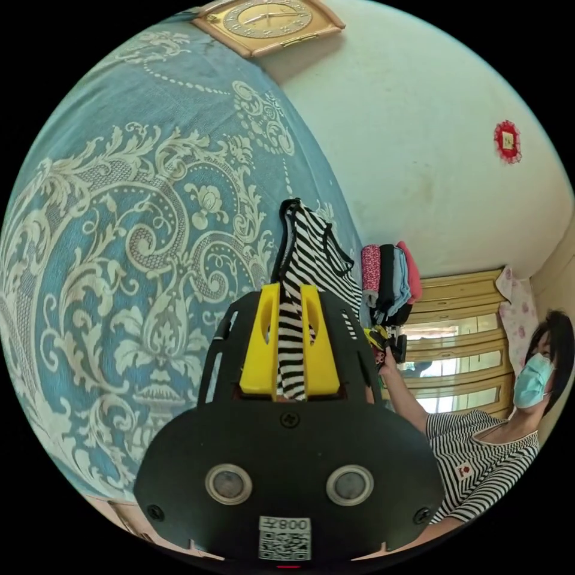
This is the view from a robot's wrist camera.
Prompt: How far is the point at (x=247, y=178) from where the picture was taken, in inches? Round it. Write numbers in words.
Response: Eight inches.

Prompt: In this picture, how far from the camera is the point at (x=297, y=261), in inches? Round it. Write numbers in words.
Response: Eleven inches.

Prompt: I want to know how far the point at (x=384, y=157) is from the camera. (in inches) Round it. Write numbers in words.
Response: Twenty-one inches.

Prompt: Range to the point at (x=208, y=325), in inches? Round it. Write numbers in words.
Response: Five inches.

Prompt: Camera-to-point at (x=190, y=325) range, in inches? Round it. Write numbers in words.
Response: Five inches.

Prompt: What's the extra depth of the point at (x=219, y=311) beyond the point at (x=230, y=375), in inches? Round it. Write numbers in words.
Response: Three inches.

